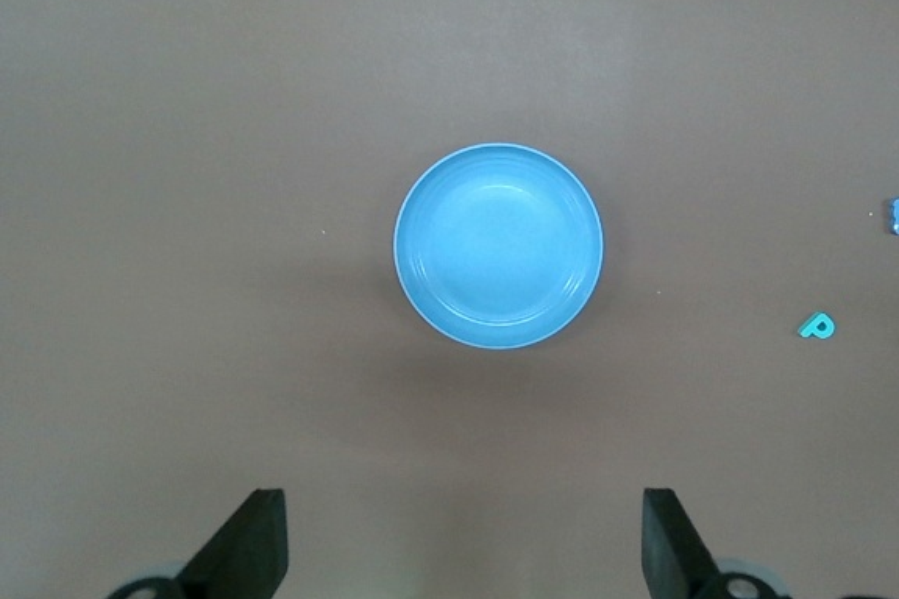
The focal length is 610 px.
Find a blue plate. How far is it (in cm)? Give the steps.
Position in the image: (497, 226)
Edge pixels: (395, 246), (601, 246)
Size in pixels = 601 − 395 = 206 px
Real size ≈ 19.4 cm
Depth = focal length × real size / size in pixels = 610 × 19.4 / 206 = 57.4 cm
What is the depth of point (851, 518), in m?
0.661
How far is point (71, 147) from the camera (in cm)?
57.1
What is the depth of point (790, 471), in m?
0.648
